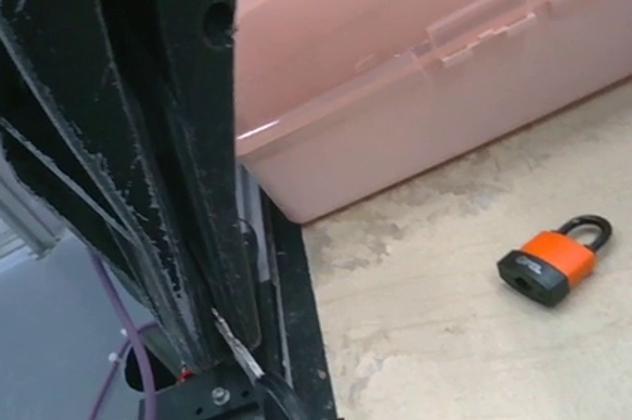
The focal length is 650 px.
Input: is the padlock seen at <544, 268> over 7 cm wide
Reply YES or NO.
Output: NO
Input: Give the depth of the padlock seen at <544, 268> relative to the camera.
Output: ~40.7 cm
